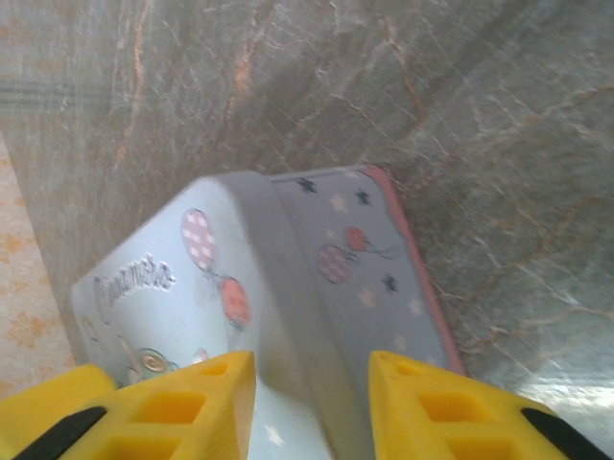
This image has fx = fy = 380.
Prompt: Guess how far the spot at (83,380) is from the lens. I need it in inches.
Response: 5 in

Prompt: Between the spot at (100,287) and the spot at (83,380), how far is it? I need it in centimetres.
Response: 5 cm

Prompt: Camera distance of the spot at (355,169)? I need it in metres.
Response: 0.14 m

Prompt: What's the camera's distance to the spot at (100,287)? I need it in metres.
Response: 0.17 m

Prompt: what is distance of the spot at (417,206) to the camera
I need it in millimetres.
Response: 139 mm

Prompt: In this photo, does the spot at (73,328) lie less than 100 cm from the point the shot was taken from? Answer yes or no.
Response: yes

